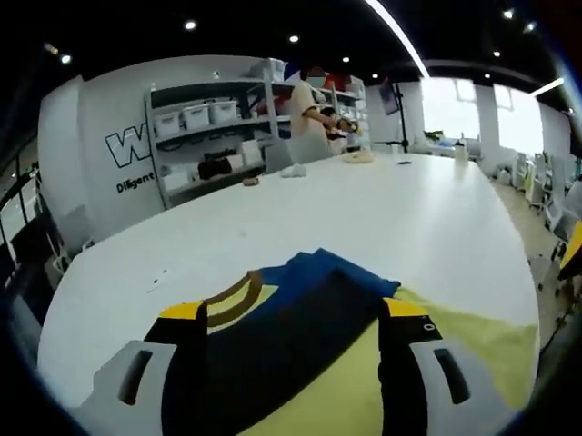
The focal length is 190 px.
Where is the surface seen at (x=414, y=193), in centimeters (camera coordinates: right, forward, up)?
(37.3, 52.0, 7.4)

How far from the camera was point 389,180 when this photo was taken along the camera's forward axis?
2.269 feet

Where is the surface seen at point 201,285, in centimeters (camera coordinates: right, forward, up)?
(-15.3, 27.5, -11.1)

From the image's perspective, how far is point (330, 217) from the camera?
44.9 cm

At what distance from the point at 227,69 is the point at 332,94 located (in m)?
1.789

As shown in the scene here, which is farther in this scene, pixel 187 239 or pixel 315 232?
pixel 187 239

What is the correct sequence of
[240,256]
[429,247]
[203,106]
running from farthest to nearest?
[203,106] → [240,256] → [429,247]

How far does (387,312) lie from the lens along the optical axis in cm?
9.0

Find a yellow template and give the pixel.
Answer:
[496, 350]

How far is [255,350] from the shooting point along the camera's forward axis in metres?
0.162

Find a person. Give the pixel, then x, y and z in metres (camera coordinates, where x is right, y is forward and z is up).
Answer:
(310,117), at (0.118, 1.344, 0.769)

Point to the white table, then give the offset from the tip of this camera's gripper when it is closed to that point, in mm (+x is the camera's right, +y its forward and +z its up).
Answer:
(391, 209), offset (243, 317, 71)

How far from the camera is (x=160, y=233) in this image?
50.8 centimetres

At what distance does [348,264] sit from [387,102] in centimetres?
202.5

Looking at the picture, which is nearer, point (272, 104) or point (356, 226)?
point (356, 226)

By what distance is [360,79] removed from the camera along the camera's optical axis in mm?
4155

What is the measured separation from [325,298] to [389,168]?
2.901ft

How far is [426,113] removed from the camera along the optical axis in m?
3.828

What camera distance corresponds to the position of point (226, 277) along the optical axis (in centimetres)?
29.1

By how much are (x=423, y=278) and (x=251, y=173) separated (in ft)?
8.877
